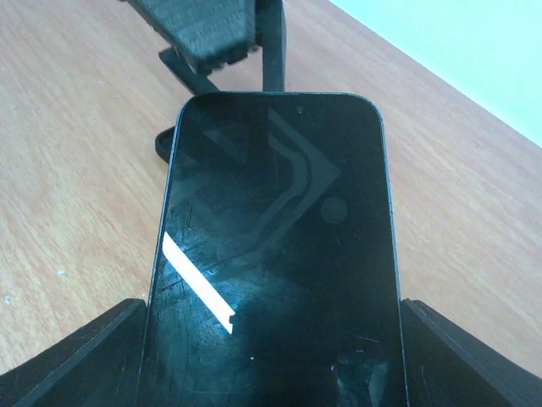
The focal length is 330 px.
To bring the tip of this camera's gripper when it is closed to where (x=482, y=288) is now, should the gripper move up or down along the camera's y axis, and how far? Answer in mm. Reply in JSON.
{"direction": "down", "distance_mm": 41}

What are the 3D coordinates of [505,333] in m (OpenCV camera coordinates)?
(0.186, 0.104, 0.259)

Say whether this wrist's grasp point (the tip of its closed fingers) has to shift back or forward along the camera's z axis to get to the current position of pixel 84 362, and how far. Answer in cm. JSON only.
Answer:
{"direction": "back", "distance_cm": 3.1}

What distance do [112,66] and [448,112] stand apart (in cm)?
42.8

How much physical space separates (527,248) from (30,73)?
0.51 metres

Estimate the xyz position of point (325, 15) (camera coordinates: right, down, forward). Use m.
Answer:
(0.097, -0.315, 0.563)

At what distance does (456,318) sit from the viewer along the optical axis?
0.844 feet

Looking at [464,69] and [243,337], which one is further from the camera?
[464,69]

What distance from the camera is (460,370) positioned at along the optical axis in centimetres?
6.5

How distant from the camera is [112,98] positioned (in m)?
0.32

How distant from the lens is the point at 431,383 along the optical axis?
79mm

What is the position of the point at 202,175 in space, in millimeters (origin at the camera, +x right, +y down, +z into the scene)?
(-20, -7, 100)

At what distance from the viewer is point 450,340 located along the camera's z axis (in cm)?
6.9

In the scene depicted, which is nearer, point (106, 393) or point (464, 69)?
point (106, 393)

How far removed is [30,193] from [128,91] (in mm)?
143

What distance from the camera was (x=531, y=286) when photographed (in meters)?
0.30

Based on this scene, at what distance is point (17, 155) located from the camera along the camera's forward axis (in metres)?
0.25

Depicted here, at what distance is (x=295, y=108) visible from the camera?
0.11 meters

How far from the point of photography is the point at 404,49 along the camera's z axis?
57.1cm

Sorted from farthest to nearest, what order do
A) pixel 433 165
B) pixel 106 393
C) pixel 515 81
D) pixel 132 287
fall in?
pixel 515 81, pixel 433 165, pixel 132 287, pixel 106 393

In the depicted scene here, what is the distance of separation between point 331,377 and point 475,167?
39.5cm

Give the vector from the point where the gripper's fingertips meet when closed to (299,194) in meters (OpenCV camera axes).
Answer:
(0.008, -0.036, 0.001)

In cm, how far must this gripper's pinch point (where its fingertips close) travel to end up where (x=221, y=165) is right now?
4.7

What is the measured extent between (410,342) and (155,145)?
0.25m

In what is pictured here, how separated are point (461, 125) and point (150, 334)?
1.576ft

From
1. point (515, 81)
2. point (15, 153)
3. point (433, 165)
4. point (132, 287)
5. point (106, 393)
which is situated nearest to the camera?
point (106, 393)
